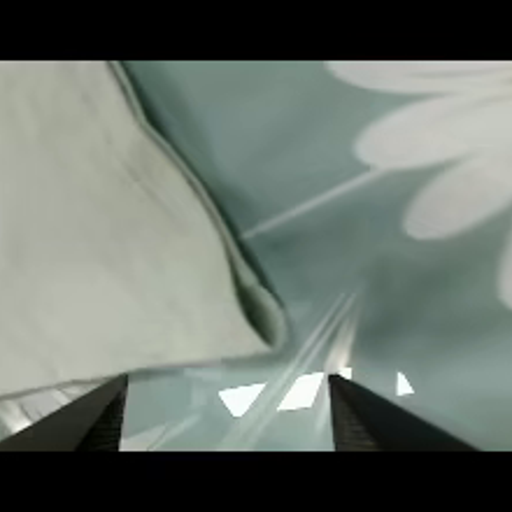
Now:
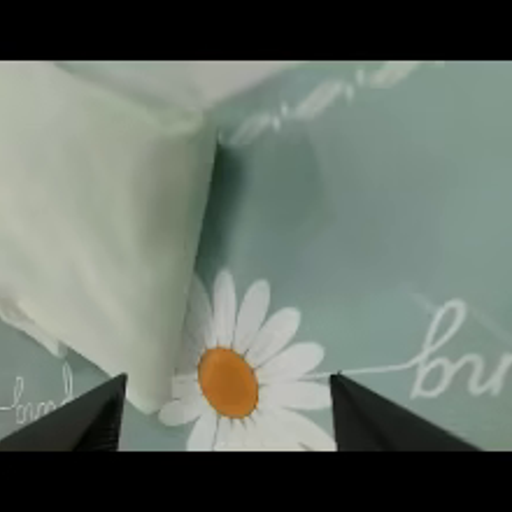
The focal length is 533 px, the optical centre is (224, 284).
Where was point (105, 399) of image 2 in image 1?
on the gripper
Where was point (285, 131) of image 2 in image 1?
out of view
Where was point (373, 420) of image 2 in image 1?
on the gripper
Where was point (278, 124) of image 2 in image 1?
out of view
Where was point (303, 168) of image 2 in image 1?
out of view
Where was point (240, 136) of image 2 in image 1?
out of view
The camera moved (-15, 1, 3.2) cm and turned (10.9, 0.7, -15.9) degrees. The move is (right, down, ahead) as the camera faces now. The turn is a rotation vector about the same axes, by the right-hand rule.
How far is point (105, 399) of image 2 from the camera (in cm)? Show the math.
Same point in image 1: it moves with the camera, so can't triangulate
Estimated depth: about 16.8 cm
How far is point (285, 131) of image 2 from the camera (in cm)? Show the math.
Same point in image 1: out of view, so can't triangulate
Estimated depth: about 23.8 cm
